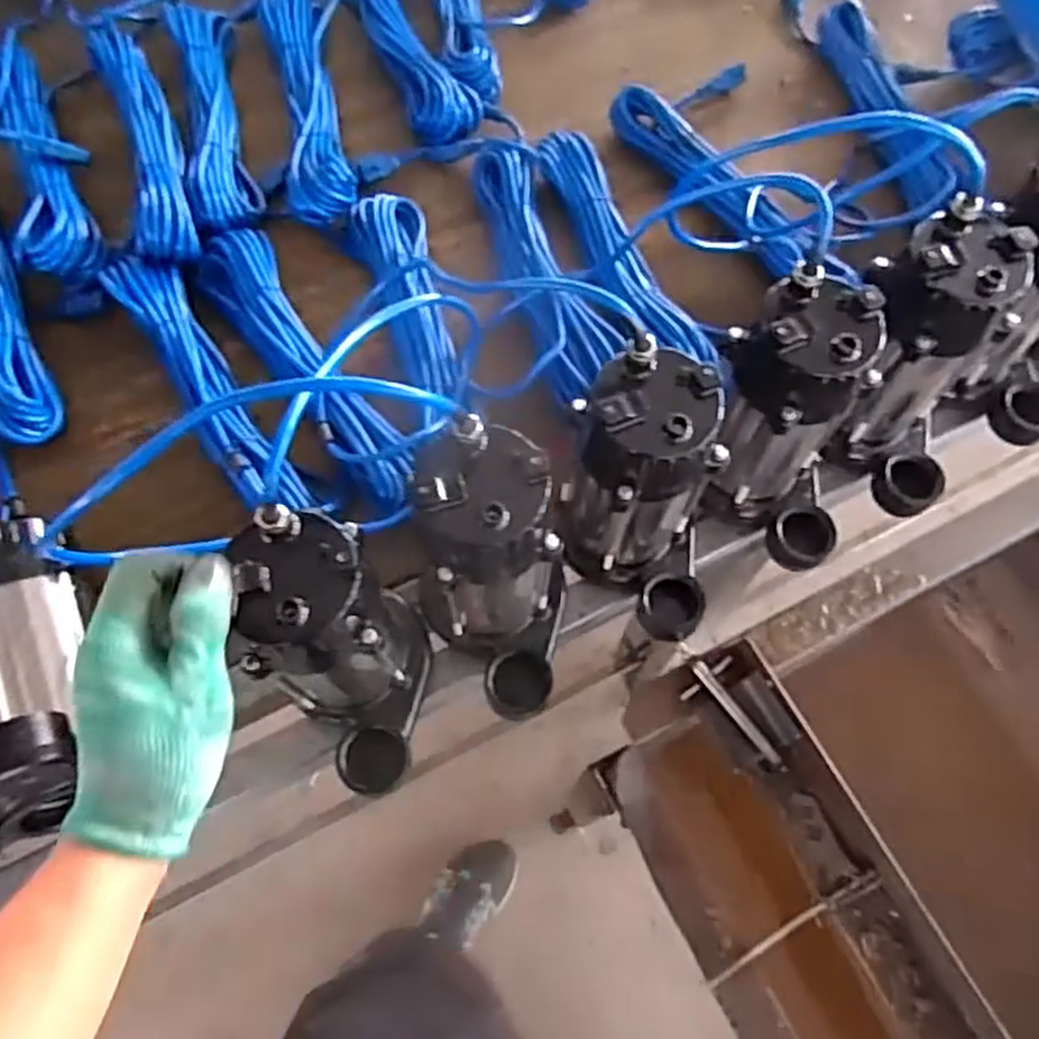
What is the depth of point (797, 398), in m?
0.593
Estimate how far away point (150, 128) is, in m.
0.826
